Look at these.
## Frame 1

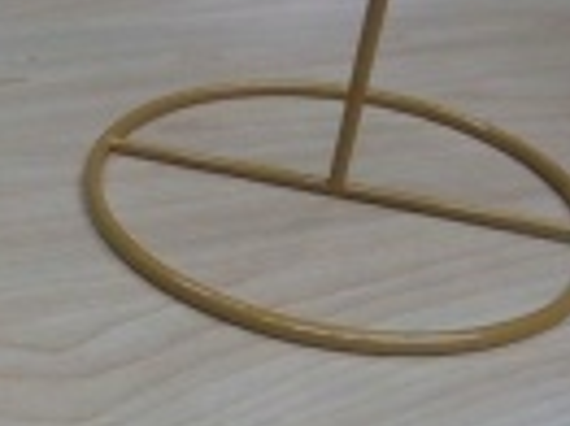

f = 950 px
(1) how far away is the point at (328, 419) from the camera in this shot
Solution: 0.221 meters
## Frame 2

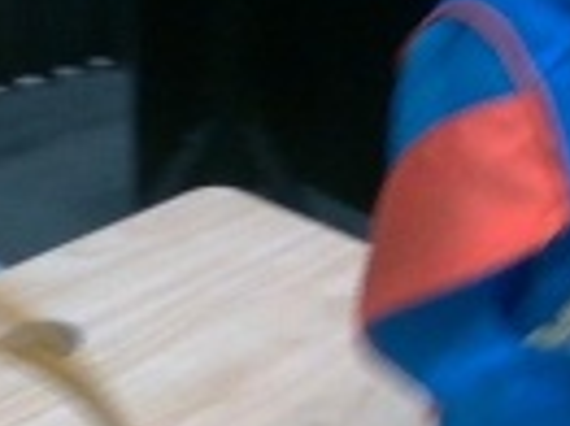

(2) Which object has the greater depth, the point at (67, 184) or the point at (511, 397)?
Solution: the point at (67, 184)
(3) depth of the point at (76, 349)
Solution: 0.559 meters
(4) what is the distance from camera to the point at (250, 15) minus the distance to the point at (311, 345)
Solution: 1.027 meters
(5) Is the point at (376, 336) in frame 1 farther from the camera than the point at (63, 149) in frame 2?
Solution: no
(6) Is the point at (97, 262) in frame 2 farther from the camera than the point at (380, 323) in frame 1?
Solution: yes
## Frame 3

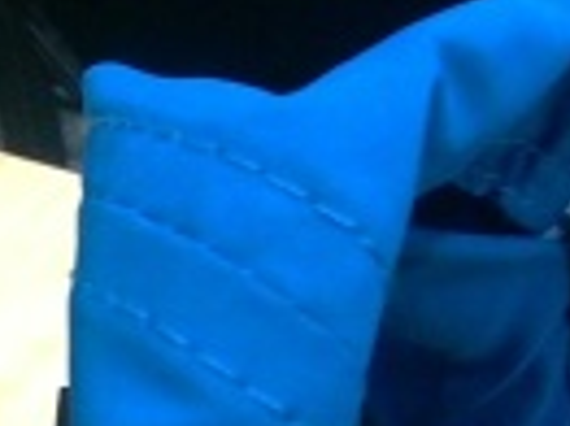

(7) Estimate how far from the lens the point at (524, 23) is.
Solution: 0.080 meters
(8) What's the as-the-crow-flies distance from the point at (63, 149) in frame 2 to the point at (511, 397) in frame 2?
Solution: 2.097 meters
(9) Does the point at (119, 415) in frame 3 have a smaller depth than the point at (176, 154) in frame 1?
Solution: yes
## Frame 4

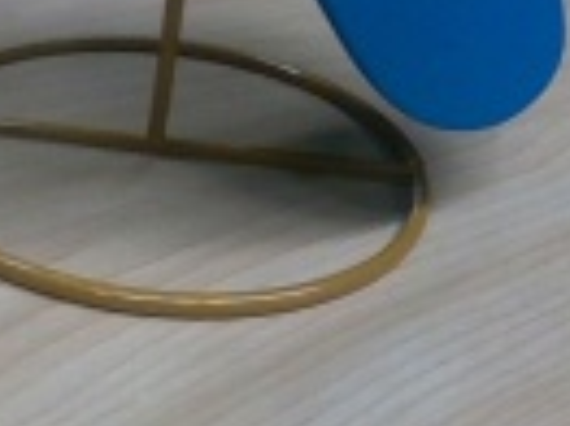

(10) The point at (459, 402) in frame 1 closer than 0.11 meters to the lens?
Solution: no
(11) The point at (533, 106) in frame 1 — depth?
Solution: 0.396 meters
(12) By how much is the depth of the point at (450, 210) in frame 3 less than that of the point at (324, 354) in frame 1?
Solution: 0.145 meters
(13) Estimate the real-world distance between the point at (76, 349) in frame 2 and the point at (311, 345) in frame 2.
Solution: 0.144 meters
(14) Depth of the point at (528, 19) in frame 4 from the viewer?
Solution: 0.260 meters
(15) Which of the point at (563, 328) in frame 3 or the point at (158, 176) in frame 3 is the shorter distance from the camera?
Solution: the point at (158, 176) in frame 3
